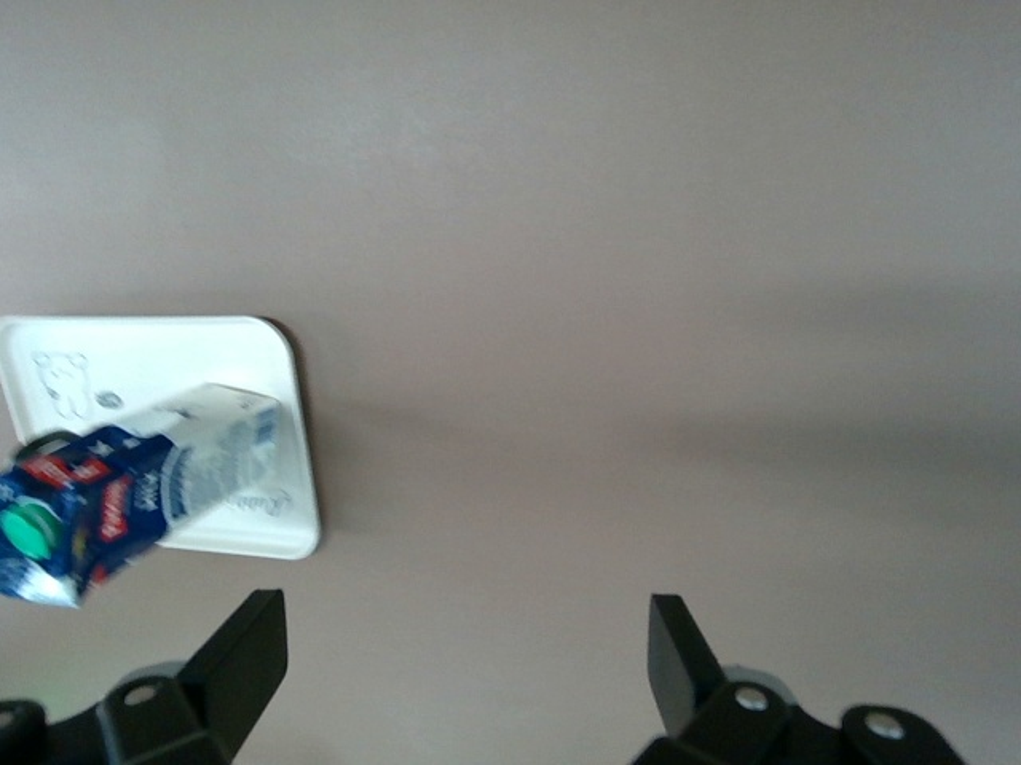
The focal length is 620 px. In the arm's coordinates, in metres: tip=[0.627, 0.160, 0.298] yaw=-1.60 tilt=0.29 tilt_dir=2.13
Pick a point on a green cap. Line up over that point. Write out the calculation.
Green cap: at (29, 525)
Spot straight below the gripper: (595, 358)
Error right in the image ≈ -0.291 m
Error up in the image ≈ -0.065 m
Image right, in the arm's axes = (cos(yaw), sin(yaw)) = (cos(-1.60), sin(-1.60)) = (-0.029, -1.000)
Image up, in the arm's axes = (-sin(yaw), cos(yaw)) = (1.000, -0.029)
Move = error right × image right + error up × image up = -0.291 × (-0.029, -1.000) + (-0.065) × (1.000, -0.029) = (-0.057, 0.293) m
Target = tip + move = (0.627, 0.160) + (-0.057, 0.293) = (0.570, 0.453) m
Length of the move = √((-0.057)² + 0.293²) = 0.298 m
Lined up to begin with (within 0.02 m)? 0.298 ≥ 0.02, so no
